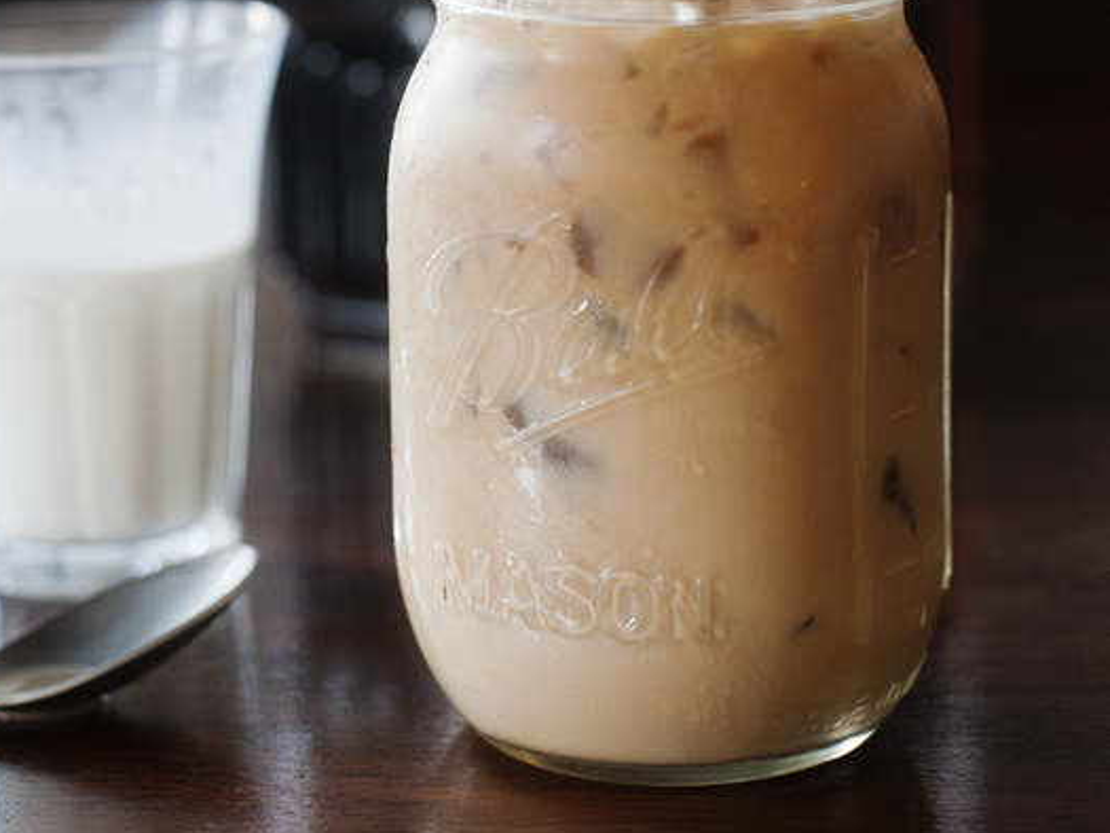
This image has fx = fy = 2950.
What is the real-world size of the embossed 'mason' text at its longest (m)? 0.04
